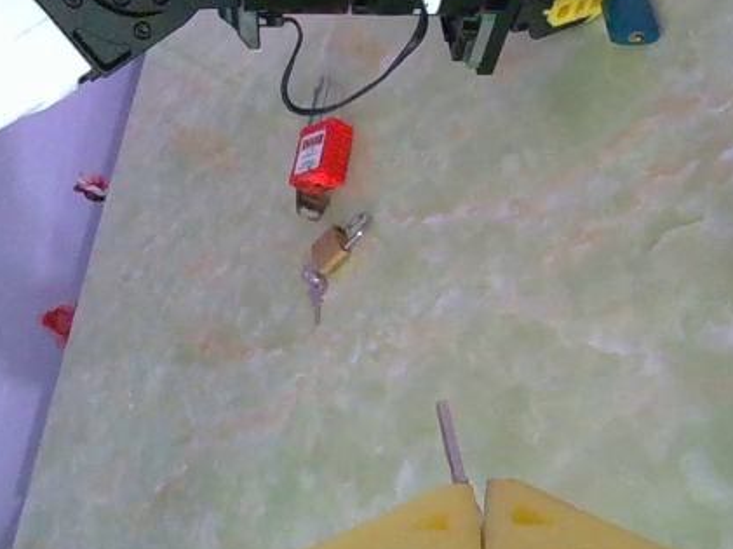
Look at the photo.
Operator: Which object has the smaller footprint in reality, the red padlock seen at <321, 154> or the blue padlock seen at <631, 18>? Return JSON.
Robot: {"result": "blue padlock"}
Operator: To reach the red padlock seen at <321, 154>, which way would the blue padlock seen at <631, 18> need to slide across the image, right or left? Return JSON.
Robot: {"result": "left"}
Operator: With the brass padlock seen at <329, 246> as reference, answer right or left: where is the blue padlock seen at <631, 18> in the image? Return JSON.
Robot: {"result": "right"}
